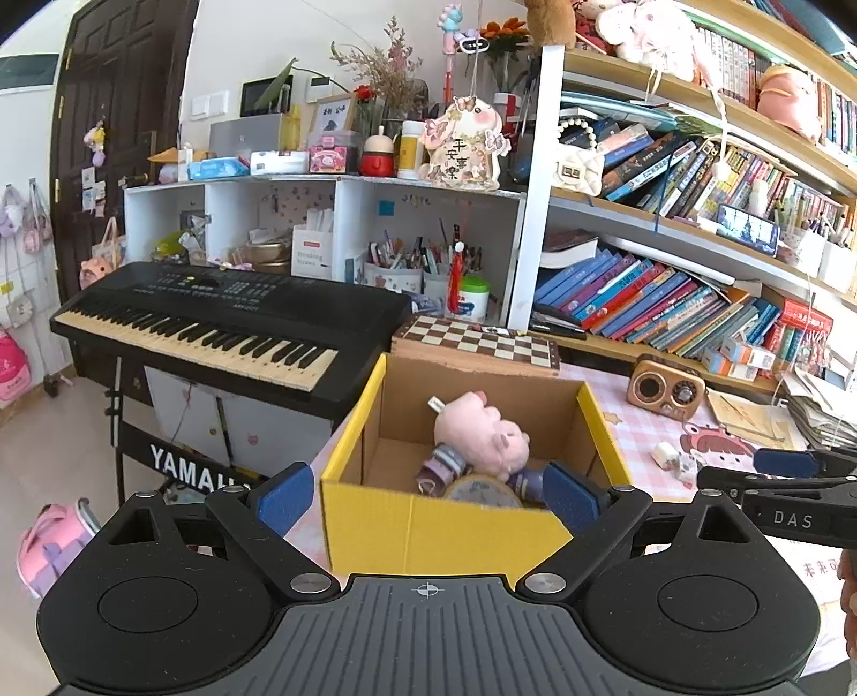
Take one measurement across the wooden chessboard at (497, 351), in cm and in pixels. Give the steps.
Real size ≈ 28.5 cm
Edges: (395, 332), (559, 363)
Apparent size = √((559 - 395)² + (363 - 332)²) = 167 px
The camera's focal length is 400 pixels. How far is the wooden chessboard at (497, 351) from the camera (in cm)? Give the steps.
Depth = focal length · real size / apparent size = 400 · 28.5 / 167 = 68.3 cm
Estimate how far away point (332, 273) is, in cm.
89.0
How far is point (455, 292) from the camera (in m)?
0.783
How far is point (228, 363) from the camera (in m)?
0.599
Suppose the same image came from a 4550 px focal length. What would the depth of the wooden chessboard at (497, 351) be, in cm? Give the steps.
Depth = focal length · real size / apparent size = 4550 · 28.5 / 167 = 776.5 cm
